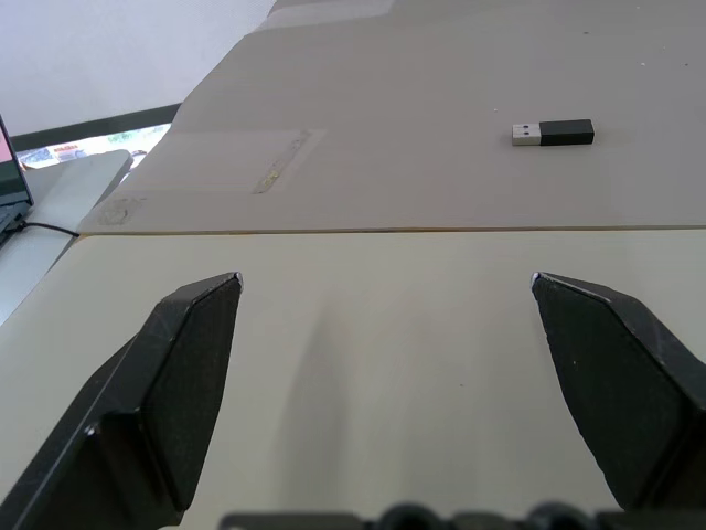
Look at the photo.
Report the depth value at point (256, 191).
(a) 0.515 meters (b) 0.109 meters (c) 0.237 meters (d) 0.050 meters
c
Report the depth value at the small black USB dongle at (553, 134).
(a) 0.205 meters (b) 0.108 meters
a
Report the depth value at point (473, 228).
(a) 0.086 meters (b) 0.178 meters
b
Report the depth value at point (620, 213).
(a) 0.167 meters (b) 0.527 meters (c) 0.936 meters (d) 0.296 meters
a
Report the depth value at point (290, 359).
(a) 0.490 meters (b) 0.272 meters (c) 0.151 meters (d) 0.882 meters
c
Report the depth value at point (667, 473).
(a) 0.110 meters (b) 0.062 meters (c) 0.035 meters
b
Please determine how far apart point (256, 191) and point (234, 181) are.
0.022 meters
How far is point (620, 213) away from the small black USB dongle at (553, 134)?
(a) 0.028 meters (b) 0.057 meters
b
